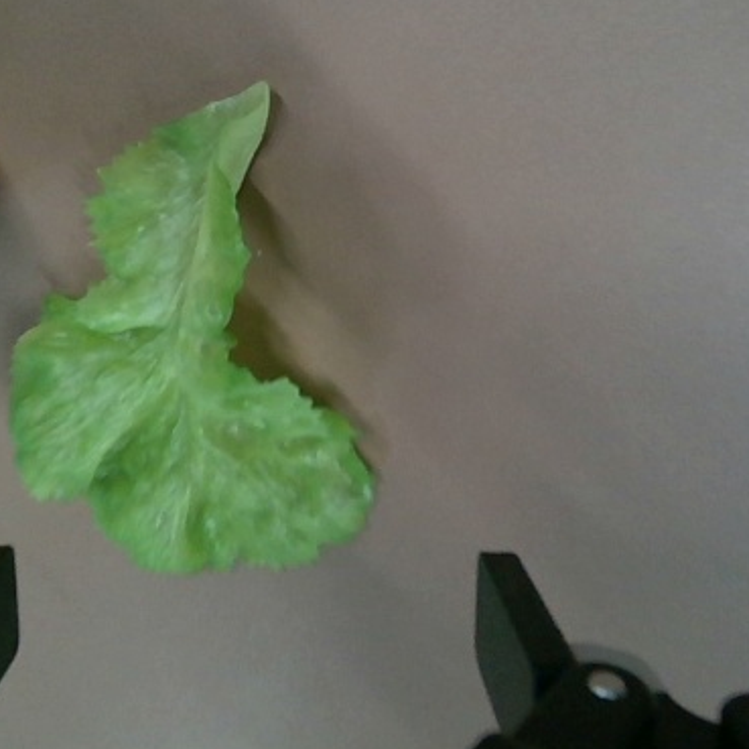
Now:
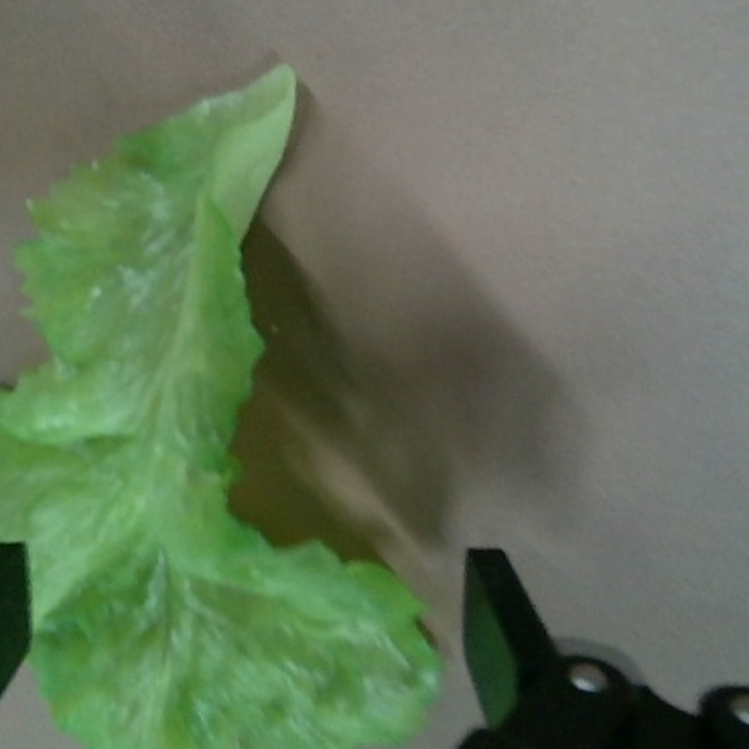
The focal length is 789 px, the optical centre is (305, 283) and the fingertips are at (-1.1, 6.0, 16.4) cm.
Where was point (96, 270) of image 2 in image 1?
[141, 215]
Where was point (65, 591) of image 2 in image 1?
[116, 439]
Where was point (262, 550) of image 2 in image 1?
[252, 384]
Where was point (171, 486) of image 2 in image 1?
[191, 356]
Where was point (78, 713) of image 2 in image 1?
[125, 526]
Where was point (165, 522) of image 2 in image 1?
[187, 380]
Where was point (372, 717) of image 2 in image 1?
[327, 517]
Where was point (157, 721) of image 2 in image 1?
[181, 529]
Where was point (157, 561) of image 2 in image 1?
[180, 414]
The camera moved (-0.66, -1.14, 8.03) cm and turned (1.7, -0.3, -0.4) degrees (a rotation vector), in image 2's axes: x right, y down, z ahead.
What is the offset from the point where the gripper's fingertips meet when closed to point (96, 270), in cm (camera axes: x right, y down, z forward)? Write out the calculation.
Match in image 1: (141, 215)
Lens distortion: small
Corrected for the turn = (141, 215) rotated by (-1.7, 0.3, 0.4) degrees = (146, 237)
Disparity in x = 146 − 96 = 50 px
Pixels from centre = 146 − 305 = -159 px
Depth = (focal length × move right − pixels from centre × move ahead) ÷ disparity = (789 × (-0.66) − (-159) × 8.03) ÷ 50 = (-520.74 − (-1276.77)) ÷ 50 = 756.03 ÷ 50 = 15.1 cm
Right of the camera = (x − centre x) × depth ÷ focal length = (96 − 305) × 15.1 ÷ 789 = -4.0 cm
Down from the camera = (y − centre y) × depth ÷ focal length = (270 − 283) × 15.1 ÷ 789 = -0.2 cm
Offset = (right, down, depth) − fingertips = (-4.0, -0.2, 15.1) − (-1.1, 6.0, 16.4) = (-2.9, -6.2, -1.3) cm
Between the fingers? no
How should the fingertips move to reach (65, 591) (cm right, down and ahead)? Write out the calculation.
Match in image 1: (116, 439)
Lens distortion: small
Corrected for the turn = (116, 439) rotated by (-1.7, 0.3, 0.4) degrees = (118, 462)
Disparity in y = 462 − 591 = -129 px
Pixels from centre = 462 − 283 = 179 px
Depth = (focal length × move down − pixels from centre × move ahead) ÷ disparity = (789 × (-1.14) − 179 × 8.03) ÷ (-129) = (-899.46 − 1437.37) ÷ (-129) = -2336.83 ÷ (-129) = 18.1 cm
Right of the camera = (x − centre x) × depth ÷ focal length = (65 − 305) × 18.1 ÷ 789 = -5.5 cm
Down from the camera = (y − centre y) × depth ÷ focal length = (591 − 283) × 18.1 ÷ 789 = 7.1 cm
Offset = (right, down, depth) − fingertips = (-5.5, 7.1, 18.1) − (-1.1, 6.0, 16.4) = (-4.4, 1.1, 1.7) cm
Between the fingers? no
